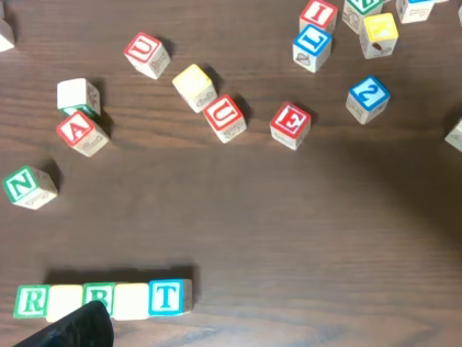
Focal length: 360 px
A gripper closing on the yellow cube seen at (131, 294) needs an opening of about 0.030 meters.
The yellow cube seen at (131, 294) and the shell-sided cube seen at (192, 82) sit about 0.209 meters from each other.
